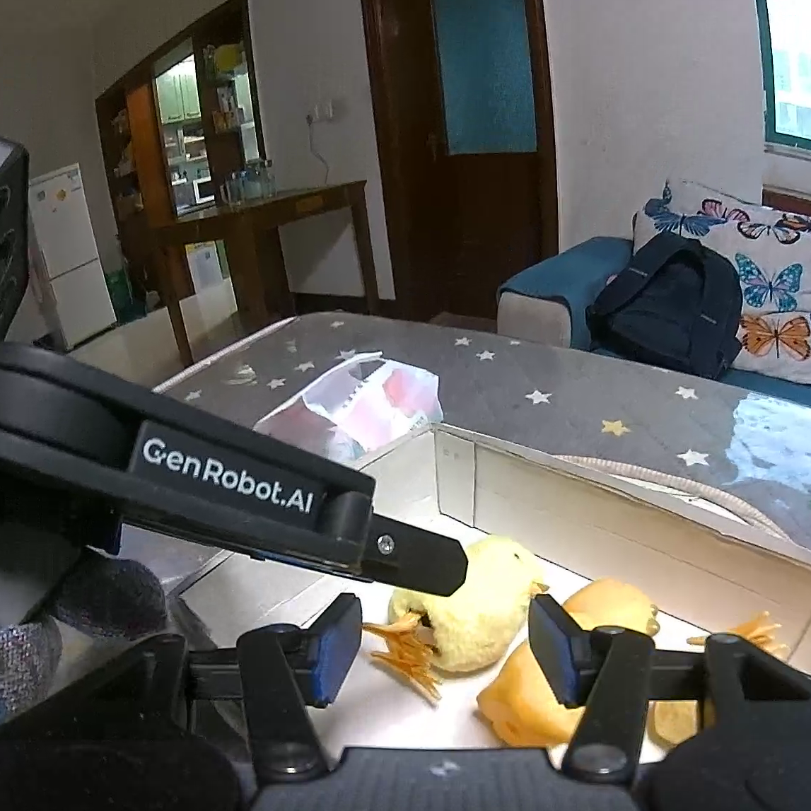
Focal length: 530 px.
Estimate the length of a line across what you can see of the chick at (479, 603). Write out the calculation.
Real span ≈ 8.9 cm
Edge pixels: (386, 664), (541, 564)
Span in the image = √((541 - 386)² + (664 - 564)²) = 184 px
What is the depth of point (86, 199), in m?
3.226
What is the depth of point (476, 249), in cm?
232.0
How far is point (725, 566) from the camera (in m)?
0.231
